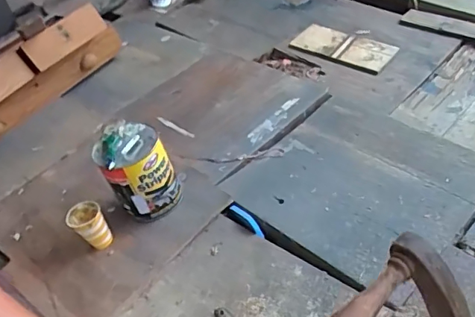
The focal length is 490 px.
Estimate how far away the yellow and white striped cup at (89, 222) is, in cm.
122.4
